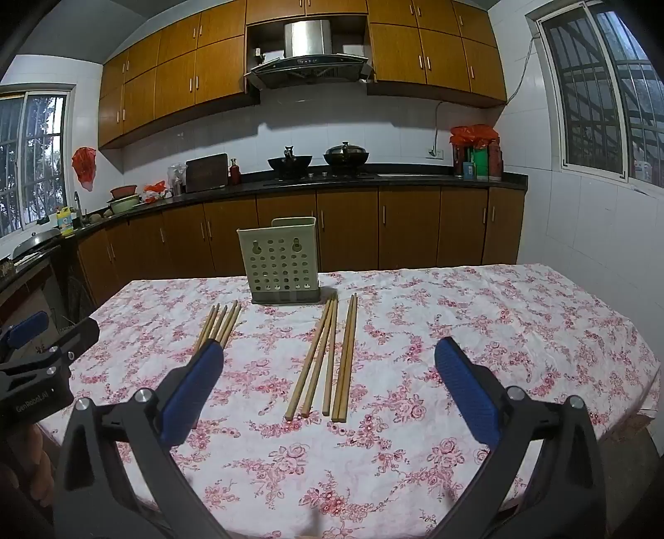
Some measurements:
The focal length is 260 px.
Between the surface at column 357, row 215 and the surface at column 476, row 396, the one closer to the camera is the surface at column 476, row 396.
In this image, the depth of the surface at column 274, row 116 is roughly six feet.
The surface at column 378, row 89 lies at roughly five feet from the camera.
